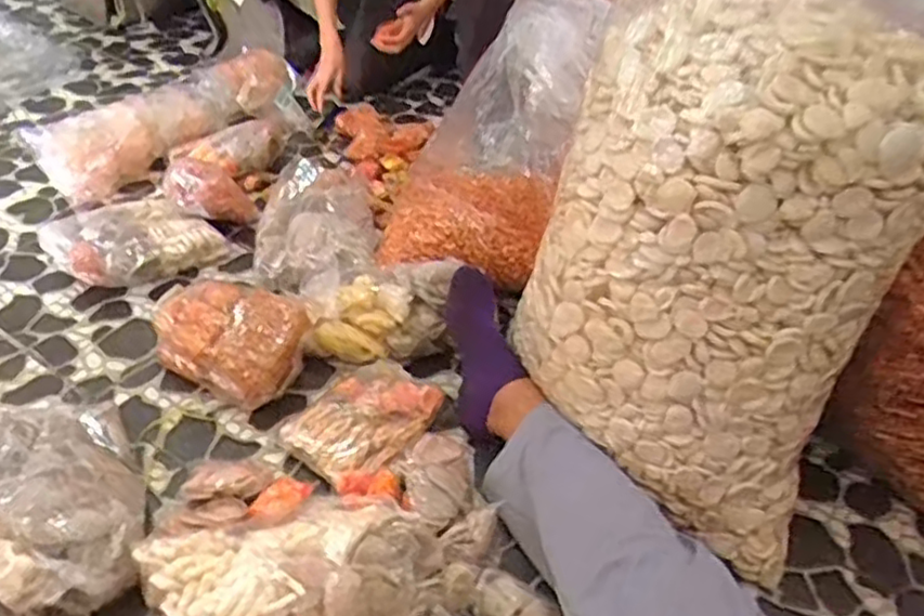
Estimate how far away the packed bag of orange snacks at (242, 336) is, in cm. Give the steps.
Edges: (153, 319), (302, 363)
Physical span ≈ 22.3 cm
Span in the image = √((302 - 153)² + (363 - 319)²) = 155 px
Focal length ≈ 750 px
Distance = focal length × physical span / span in the image = 750 × 22.3 / 155 = 107.9 cm
